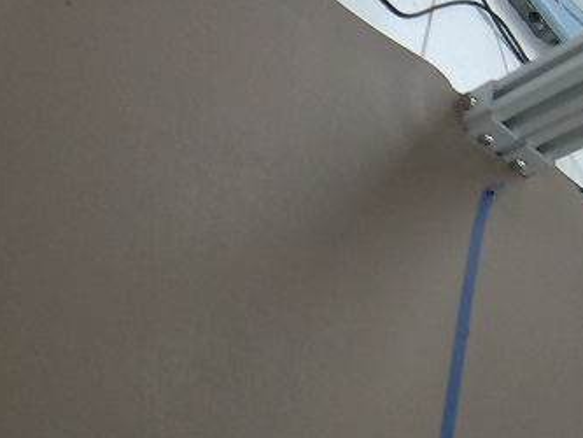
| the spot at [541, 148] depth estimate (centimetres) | 53.1 |
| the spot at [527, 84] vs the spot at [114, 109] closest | spot at [114, 109] |
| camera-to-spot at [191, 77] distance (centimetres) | 41.5 |
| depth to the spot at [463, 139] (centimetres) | 53.1 |
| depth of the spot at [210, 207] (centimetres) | 39.5 |
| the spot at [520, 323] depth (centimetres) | 50.9 |
